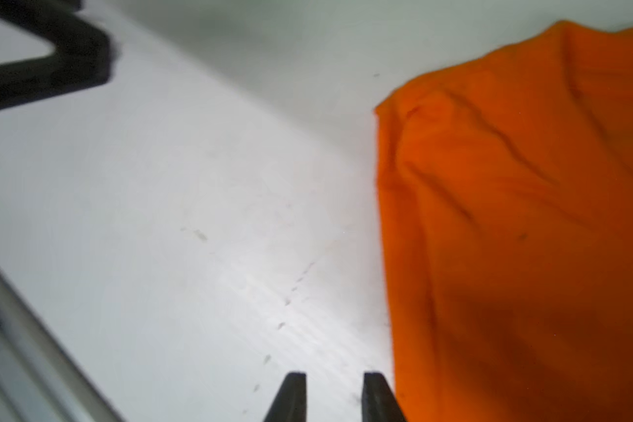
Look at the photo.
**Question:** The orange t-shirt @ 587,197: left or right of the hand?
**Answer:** right

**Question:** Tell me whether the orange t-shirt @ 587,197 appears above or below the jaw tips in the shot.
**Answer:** above

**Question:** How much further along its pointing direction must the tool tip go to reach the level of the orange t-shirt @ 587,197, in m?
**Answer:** 0.058 metres

